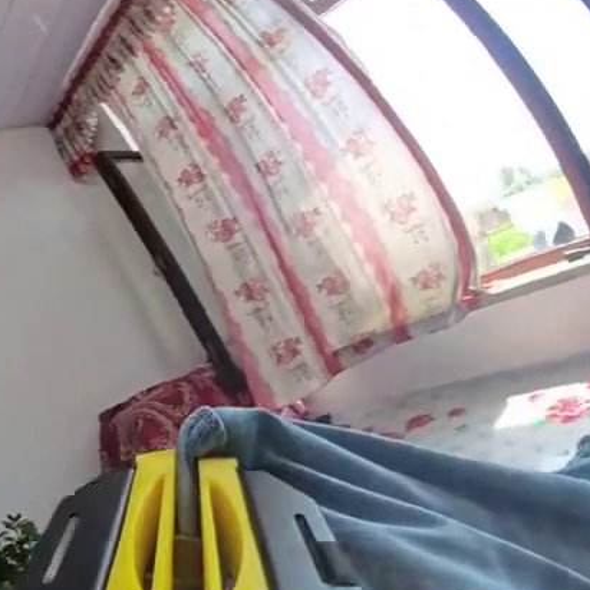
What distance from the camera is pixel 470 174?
1.72m

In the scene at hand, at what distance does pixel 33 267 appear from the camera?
1894 millimetres

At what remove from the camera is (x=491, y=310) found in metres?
1.61

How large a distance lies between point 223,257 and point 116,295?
725 mm

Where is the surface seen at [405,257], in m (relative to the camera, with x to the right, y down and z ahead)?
(0.438, -0.164, 1.679)

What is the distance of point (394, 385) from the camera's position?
1.88 m

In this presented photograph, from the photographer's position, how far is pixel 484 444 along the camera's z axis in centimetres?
119.9

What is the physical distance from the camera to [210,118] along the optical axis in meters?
1.89

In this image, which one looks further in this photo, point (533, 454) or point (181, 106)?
point (181, 106)

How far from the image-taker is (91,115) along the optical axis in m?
2.14

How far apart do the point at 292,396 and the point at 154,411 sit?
0.64 m

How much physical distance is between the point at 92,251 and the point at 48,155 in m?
0.76

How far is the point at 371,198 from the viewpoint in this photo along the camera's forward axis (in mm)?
1692

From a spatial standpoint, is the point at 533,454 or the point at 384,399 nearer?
the point at 533,454

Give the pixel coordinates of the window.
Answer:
(511, 78)

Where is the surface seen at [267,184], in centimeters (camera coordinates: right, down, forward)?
(-9.8, -48.3, 182.3)

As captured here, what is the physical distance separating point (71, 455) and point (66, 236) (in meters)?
1.26
